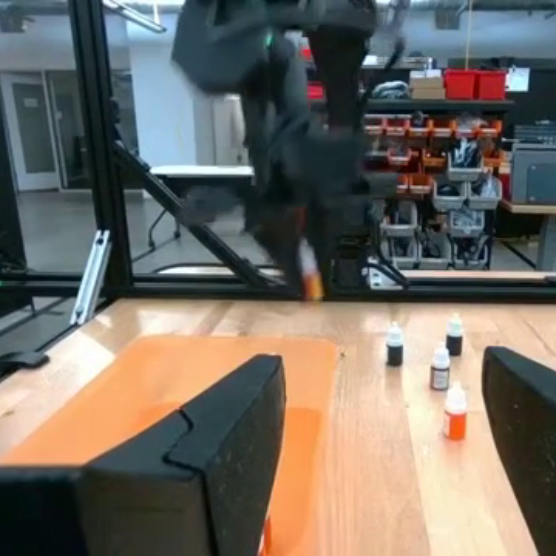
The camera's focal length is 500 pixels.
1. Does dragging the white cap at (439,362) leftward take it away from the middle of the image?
no
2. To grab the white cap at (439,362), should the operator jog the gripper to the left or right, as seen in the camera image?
right
